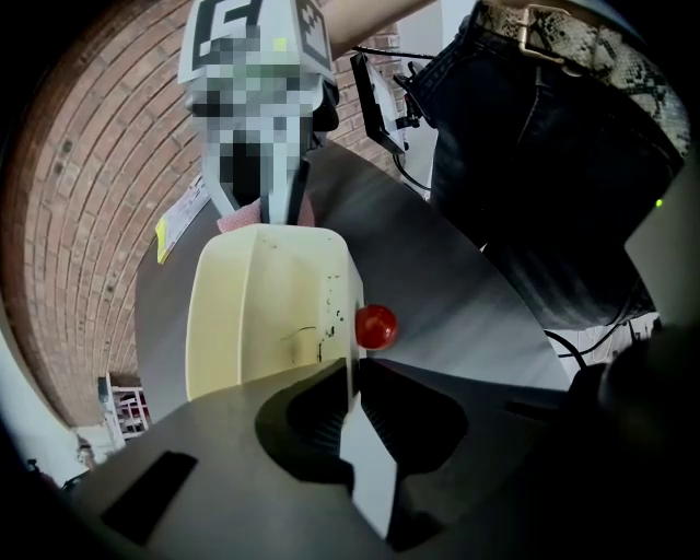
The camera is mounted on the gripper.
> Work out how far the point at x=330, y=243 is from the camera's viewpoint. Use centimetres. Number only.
11.2
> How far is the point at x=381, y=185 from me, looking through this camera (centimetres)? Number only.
21.3
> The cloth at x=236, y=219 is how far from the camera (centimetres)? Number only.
9.6
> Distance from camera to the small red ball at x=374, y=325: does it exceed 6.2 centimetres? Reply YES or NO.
YES
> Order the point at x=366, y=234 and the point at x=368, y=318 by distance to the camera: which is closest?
point at x=368, y=318
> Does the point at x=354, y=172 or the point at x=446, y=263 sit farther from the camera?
point at x=354, y=172
